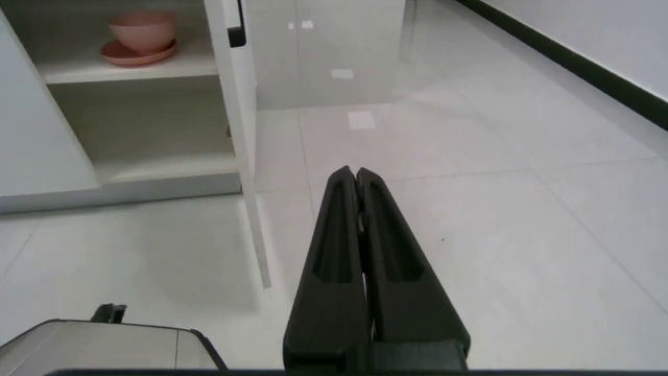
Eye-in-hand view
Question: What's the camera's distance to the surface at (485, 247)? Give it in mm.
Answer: Its depth is about 904 mm.

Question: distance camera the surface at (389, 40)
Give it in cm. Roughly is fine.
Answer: I'd say 132 cm.

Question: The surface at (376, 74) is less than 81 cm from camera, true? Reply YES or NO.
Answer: NO

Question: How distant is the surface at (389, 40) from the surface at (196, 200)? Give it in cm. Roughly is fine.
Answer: roughly 95 cm

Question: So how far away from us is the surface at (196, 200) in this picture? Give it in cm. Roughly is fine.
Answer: Somewhere near 98 cm.

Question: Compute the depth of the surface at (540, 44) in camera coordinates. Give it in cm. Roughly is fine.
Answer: The surface at (540, 44) sits about 185 cm away.

